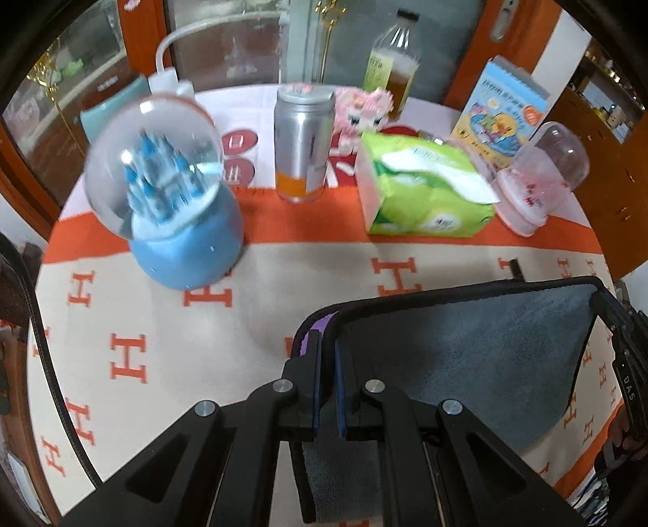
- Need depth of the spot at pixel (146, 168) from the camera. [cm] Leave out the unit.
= 11.2
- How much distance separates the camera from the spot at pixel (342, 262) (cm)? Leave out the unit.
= 22.9
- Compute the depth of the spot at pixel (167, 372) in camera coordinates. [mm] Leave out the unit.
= 170
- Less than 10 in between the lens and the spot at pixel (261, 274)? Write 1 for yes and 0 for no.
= 1
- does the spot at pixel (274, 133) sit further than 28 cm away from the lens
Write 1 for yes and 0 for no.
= 0
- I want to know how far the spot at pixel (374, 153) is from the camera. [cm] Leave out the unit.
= 20.6
